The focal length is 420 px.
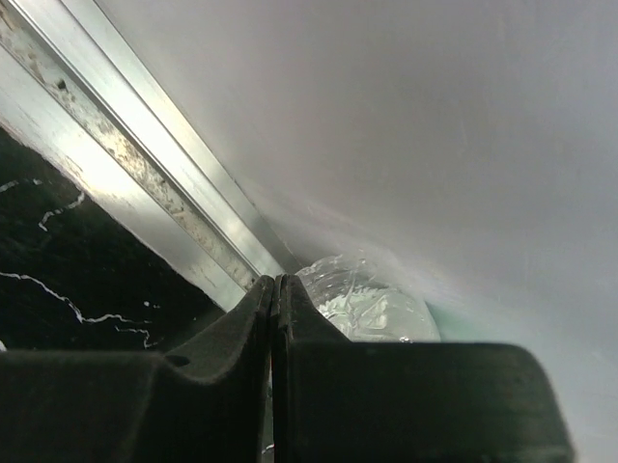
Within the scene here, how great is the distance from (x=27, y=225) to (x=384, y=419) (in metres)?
0.10

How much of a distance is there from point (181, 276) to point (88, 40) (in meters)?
0.07

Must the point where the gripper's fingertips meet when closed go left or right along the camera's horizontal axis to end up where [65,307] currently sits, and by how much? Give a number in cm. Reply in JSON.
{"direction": "left", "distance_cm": 5.2}

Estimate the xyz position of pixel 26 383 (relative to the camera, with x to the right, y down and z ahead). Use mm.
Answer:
(-21, 11, 30)

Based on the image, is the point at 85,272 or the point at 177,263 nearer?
the point at 85,272

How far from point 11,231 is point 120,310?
3.6 cm

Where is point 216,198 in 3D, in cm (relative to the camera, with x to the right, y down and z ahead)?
(-3.3, -1.2, 15.0)

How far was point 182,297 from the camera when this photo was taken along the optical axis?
0.13m

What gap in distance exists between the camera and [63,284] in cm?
10.6

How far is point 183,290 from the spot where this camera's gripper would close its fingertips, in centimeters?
3.2

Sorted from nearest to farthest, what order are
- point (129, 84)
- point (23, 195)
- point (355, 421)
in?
point (355, 421) → point (23, 195) → point (129, 84)

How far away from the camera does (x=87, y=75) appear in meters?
0.11

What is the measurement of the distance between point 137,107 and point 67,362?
10.9 cm

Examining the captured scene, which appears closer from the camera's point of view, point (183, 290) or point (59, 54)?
point (59, 54)

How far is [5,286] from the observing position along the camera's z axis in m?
0.10

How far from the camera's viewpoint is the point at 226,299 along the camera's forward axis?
0.15 m

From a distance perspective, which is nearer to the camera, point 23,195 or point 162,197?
point 23,195

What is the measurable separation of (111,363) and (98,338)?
97 mm

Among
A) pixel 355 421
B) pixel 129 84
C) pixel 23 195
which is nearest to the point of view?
pixel 355 421

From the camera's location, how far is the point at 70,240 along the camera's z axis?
10.5 centimetres

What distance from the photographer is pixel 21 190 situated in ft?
0.31

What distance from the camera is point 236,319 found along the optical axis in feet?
0.32

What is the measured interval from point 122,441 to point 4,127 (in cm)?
9.1

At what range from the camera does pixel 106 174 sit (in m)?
0.11

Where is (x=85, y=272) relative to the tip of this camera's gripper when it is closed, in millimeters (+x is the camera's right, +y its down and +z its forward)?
(-47, -8, -39)

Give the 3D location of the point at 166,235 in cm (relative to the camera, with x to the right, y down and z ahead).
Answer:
(-4.3, 0.1, 12.6)
